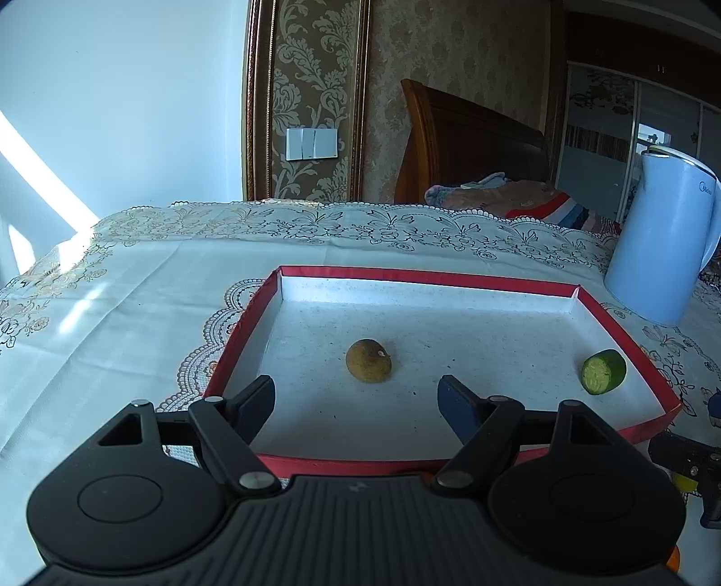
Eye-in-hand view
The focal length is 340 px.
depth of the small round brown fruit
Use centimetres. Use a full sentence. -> The picture puts the small round brown fruit at a depth of 21.1 cm.
